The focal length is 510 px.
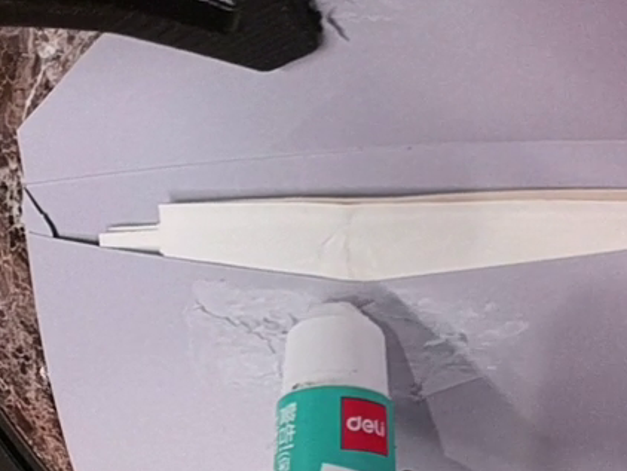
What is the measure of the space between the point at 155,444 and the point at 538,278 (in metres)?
0.117

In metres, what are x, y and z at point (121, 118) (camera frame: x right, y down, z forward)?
(-0.050, -0.030, 0.124)

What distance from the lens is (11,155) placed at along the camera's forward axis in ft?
0.483

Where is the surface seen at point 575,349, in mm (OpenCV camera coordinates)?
(56, 25, 97)

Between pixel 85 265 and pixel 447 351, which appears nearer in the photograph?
pixel 447 351

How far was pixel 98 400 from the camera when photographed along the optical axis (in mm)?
147

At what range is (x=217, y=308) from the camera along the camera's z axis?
0.124m

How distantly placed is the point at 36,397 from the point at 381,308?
5.24 inches

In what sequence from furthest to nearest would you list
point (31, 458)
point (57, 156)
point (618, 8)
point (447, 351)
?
point (31, 458) > point (57, 156) > point (447, 351) > point (618, 8)

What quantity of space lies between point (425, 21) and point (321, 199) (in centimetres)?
4.3

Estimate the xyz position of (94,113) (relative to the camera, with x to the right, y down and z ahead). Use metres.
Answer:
(-0.060, -0.033, 0.128)

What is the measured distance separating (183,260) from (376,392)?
60 millimetres

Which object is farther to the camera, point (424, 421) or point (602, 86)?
point (424, 421)

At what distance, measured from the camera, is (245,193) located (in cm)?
11.6

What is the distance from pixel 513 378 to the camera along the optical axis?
102 mm

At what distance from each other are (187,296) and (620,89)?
0.363 ft

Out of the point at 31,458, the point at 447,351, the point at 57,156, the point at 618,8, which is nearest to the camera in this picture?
the point at 618,8

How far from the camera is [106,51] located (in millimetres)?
122

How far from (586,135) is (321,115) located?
0.055 m

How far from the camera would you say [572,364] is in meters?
0.098

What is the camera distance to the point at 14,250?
15.2 cm

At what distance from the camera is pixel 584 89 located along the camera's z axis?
88 mm
